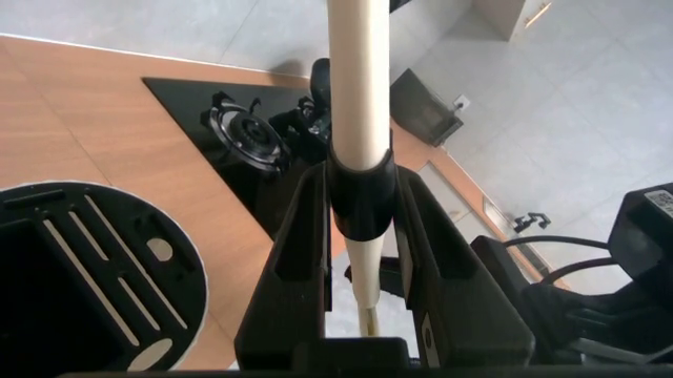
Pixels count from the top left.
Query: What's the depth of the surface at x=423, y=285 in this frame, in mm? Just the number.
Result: 76
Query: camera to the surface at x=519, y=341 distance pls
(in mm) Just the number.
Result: 60
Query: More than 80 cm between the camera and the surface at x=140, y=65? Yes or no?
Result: no
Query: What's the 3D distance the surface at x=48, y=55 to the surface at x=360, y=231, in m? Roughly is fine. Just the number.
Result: 0.62
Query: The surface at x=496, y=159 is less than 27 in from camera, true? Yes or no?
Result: no
